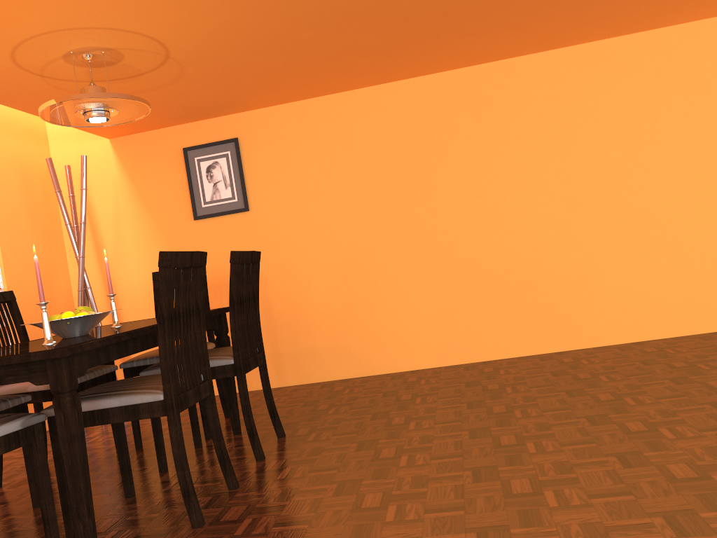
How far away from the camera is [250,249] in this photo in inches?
151

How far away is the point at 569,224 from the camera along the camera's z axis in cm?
355

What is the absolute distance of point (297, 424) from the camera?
9.23 ft

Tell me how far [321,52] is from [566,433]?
6.68ft

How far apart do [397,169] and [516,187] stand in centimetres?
70

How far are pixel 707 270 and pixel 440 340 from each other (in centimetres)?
153

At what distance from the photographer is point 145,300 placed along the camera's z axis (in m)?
3.96

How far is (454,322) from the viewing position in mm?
3670

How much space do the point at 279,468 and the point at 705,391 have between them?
161 cm

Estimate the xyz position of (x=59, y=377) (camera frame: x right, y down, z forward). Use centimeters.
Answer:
(-80, 29, 165)

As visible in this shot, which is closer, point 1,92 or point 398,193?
point 1,92

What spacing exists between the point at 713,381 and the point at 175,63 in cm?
267

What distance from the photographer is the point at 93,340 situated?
1.81m

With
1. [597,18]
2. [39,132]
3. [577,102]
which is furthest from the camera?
[39,132]

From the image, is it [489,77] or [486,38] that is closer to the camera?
[486,38]

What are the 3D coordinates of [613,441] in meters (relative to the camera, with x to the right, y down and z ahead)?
(0.80, 0.54, 1.96)

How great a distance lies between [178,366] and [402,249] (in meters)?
2.04

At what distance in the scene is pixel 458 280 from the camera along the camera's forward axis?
3.66m

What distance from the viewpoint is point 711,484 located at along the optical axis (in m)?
1.54

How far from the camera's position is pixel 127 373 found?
2.82m

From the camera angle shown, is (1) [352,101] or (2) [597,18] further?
(1) [352,101]

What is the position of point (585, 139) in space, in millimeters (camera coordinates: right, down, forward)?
(1290, -737, 3526)

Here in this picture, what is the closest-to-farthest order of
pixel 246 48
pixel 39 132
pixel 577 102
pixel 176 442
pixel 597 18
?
pixel 176 442 < pixel 246 48 < pixel 597 18 < pixel 577 102 < pixel 39 132
